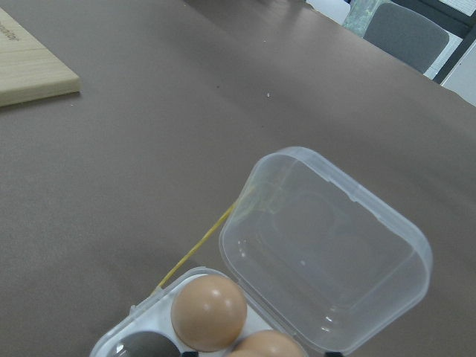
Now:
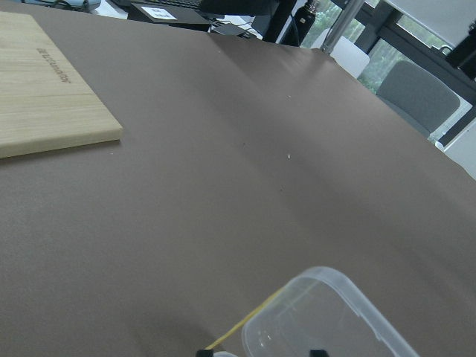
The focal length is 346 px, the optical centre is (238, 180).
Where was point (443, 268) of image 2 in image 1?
[445, 186]
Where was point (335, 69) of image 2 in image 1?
[312, 14]
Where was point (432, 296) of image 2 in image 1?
[436, 212]
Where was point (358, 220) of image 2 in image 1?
[349, 149]
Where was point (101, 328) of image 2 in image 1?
[70, 267]
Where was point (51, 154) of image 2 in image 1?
[3, 109]
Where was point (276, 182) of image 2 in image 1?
[256, 120]
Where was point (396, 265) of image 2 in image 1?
[394, 186]
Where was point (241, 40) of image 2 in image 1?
out of view
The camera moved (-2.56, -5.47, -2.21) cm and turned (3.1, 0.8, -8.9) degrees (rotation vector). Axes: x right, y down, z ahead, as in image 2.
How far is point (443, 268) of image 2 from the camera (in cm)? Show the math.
In image 1: (445, 186)
Lens distortion: small
With the camera's turn undone = (445, 186) rotated by (-3.1, -0.8, 8.9) degrees = (435, 236)
Parallax in y = 236 − 268 = -32 px
Pixels from centre = 236 − 180 = 56 px
Depth = (focal length × move down − pixels from centre × move ahead) ÷ parallax = (346 × (-5.47) − 56 × (-2.21)) ÷ (-32) = (-1892.62 − (-123.76)) ÷ (-32) = -1768.86 ÷ (-32) = 55.3 cm
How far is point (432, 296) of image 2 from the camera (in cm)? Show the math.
In image 1: (436, 212)
Lens distortion: small
With the camera's turn undone = (436, 212) rotated by (-3.1, -0.8, 8.9) degrees = (423, 261)
Parallax in y = 261 − 296 = -35 px
Pixels from centre = 261 − 180 = 81 px
Depth = (focal length × move down − pixels from centre × move ahead) ÷ parallax = (346 × (-5.47) − 81 × (-2.21)) ÷ (-35) = (-1892.62 − (-179.01)) ÷ (-35) = -1713.61 ÷ (-35) = 49.0 cm
